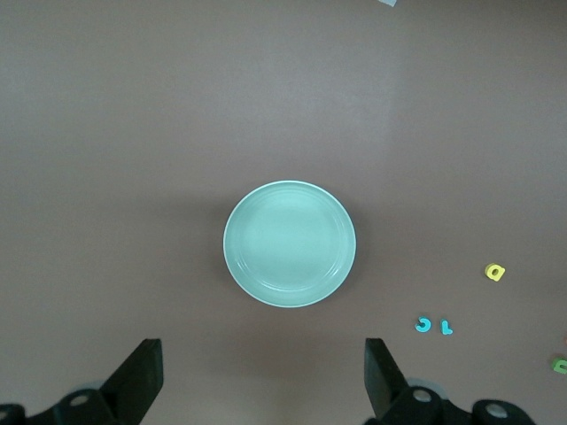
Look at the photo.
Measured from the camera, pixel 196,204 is 52.6 cm away.
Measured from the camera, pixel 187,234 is 53.6 cm away.
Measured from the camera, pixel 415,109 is 49.6 cm away.
